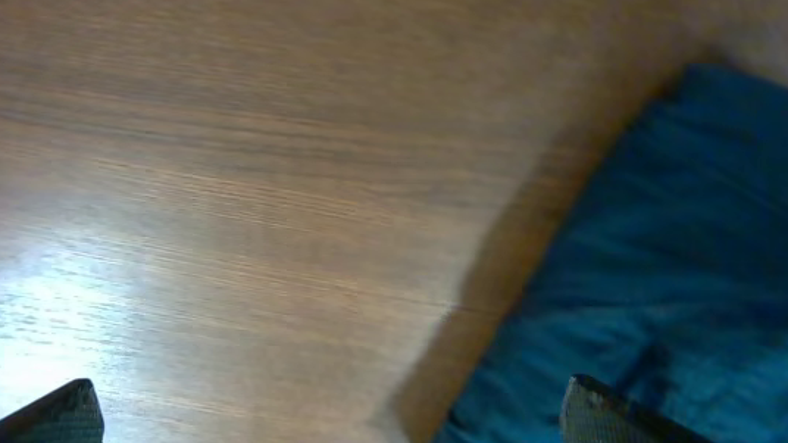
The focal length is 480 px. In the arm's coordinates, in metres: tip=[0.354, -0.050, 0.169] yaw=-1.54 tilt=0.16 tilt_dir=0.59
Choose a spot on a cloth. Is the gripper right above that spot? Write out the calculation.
Cloth: at (659, 309)
Where the gripper would land: (360, 192)
Error right in the picture ≈ 0.152 m
Error up in the picture ≈ -0.048 m
Picture right, in the arm's axes = (cos(yaw), sin(yaw)) = (cos(-1.54), sin(-1.54)) = (0.031, -1.000)
Picture up, in the arm's axes = (-sin(yaw), cos(yaw)) = (1.000, 0.031)
Move = error right × picture right + error up × picture up = 0.152 × (0.031, -1.000) + (-0.048) × (1.000, 0.031) = (-0.043, -0.153) m
New position = tip + move = (0.354, -0.050) + (-0.043, -0.153) = (0.311, -0.203) m
Length of the move = √((-0.043)² + (-0.153)²) = 0.159 m
Lined up (within 0.02 m)? 0.159 ≥ 0.02, so no
